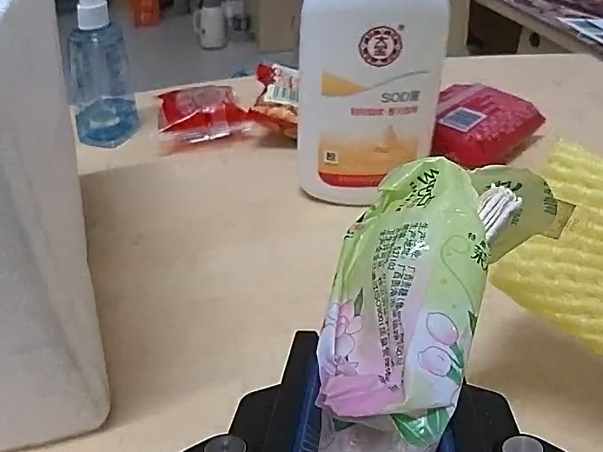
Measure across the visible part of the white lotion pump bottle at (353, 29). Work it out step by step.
Real size ≈ 8.0 cm
Endpoints: (299, 27), (448, 35)
Size in pixels = sqrt((448 - 299)^2 + (35 - 27)^2) = 149 px
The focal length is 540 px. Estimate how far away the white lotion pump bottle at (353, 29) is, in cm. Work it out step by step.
Depth = focal length * real size / size in pixels = 540 * 8.0 / 149 = 29.0 cm
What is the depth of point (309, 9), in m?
0.26
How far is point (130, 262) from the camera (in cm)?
26.9
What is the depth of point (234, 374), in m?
0.22
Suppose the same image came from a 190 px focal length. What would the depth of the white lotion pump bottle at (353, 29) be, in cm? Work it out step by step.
Depth = focal length * real size / size in pixels = 190 * 8.0 / 149 = 10.2 cm
